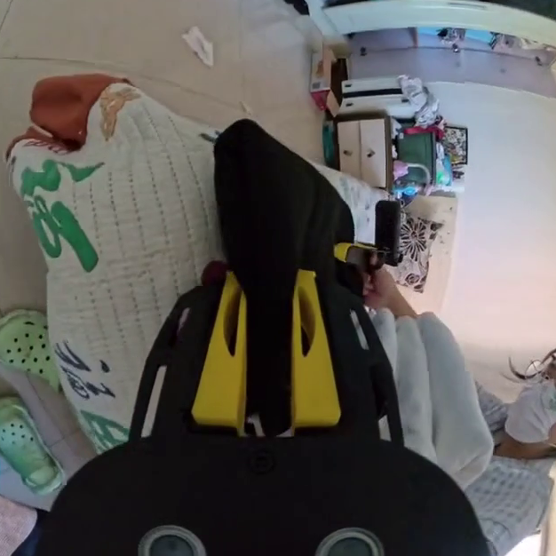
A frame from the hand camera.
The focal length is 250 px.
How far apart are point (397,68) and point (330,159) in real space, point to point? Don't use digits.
one hundred seventeen centimetres
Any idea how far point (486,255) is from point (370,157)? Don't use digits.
one hundred forty-eight centimetres
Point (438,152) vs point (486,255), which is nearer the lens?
point (438,152)
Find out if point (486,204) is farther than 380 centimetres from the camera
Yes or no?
no
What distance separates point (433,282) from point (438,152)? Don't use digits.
one hundred twenty-three centimetres
